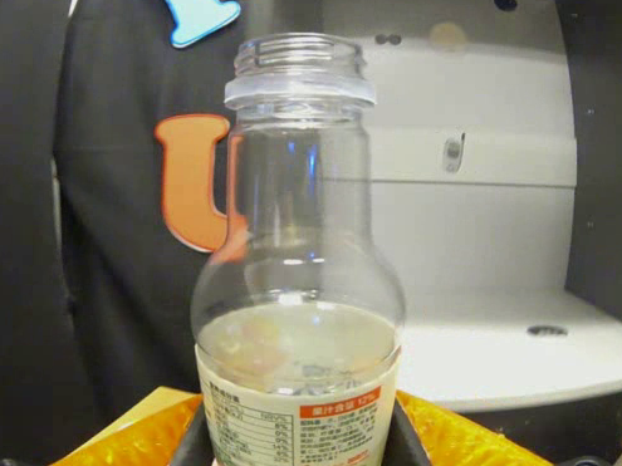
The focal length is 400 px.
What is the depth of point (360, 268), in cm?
10.3
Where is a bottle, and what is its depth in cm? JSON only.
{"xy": [299, 294], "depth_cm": 9.7}
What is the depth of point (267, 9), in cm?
23.2
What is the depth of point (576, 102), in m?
0.435
